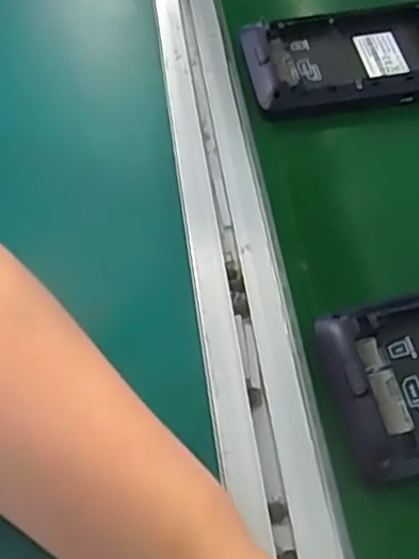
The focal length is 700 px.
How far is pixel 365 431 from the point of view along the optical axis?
300mm

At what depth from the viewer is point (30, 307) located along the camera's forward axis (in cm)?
29.3

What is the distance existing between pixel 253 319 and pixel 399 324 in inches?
2.83

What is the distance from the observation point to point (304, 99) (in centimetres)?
39.9

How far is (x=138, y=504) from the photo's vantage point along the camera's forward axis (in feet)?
0.810

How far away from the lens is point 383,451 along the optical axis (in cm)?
29.6

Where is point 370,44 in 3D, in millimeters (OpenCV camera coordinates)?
(100, -146, 418)

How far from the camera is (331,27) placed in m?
0.426

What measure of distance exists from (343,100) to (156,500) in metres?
0.253

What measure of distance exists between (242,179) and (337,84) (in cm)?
8.4

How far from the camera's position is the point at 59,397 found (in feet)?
0.897

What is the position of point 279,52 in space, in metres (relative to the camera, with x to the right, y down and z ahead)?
(0.044, -0.141, 0.423)

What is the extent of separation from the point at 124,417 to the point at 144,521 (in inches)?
1.64

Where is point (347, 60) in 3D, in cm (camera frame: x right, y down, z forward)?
(8.5, -13.5, 41.6)

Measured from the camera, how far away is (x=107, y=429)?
0.266 meters

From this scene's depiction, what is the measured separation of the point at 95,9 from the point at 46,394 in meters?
0.309

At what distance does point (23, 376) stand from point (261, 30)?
263 mm

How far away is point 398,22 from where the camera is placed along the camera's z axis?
1.385 ft
